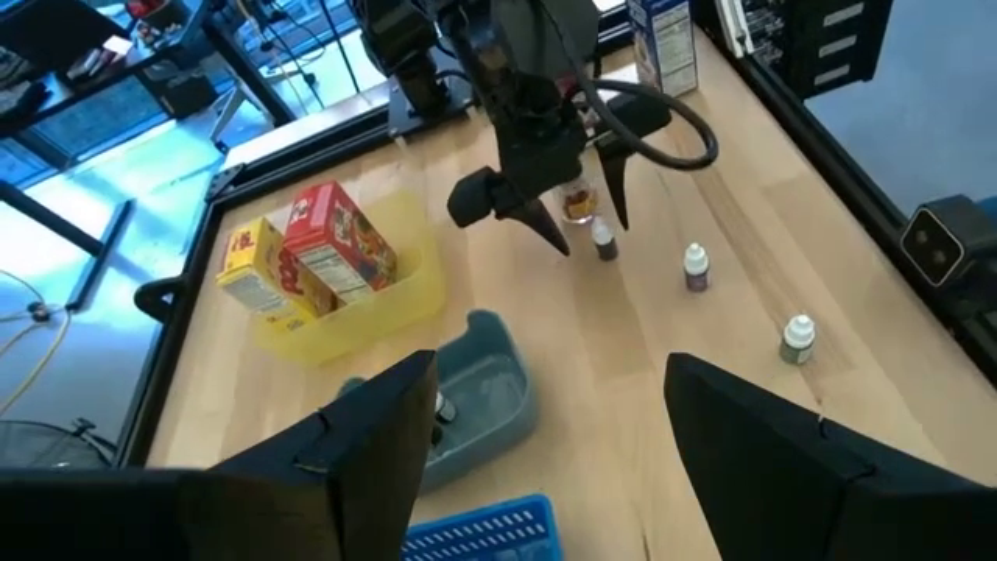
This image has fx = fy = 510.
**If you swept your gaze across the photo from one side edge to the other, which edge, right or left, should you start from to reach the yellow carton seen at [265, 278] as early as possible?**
left

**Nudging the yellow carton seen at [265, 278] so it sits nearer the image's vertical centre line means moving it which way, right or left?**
right

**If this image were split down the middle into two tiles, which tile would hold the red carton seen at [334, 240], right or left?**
left

